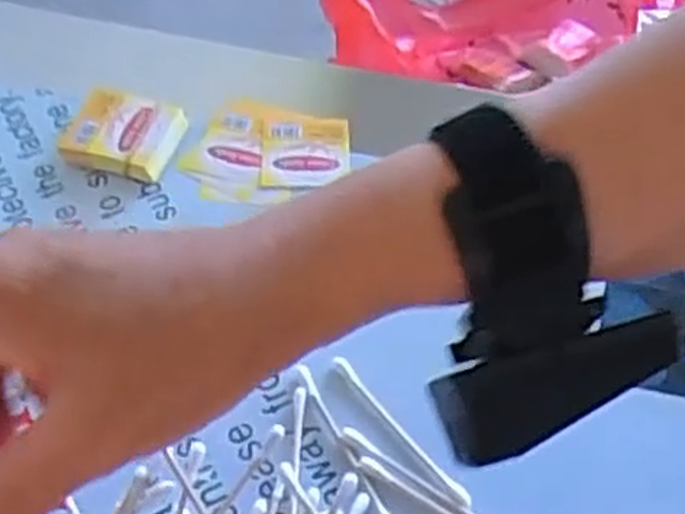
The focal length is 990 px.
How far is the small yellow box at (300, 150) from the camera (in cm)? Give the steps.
Edges: (261, 150), (350, 150)
Real span ~ 4.0 cm
Span in pixels = 350 - 261 = 89 px
Depth = focal length * real span / span in pixels = 990 * 4.0 / 89 = 44.5 cm
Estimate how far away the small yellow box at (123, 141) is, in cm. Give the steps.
Edges: (69, 121), (177, 151)
Real span ~ 5.0 cm
Span in pixels = sqrt((177 - 69)**2 + (151 - 121)**2) = 112 px
Depth = focal length * real span / span in pixels = 990 * 5.0 / 112 = 44.2 cm
